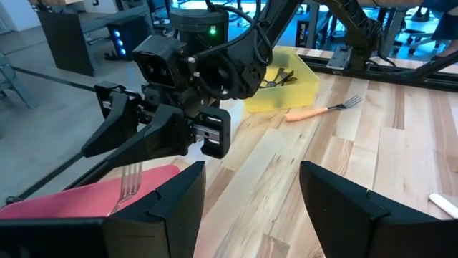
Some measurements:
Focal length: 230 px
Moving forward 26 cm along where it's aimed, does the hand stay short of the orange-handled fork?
Yes
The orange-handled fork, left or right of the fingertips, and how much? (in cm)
Right 13.1 cm
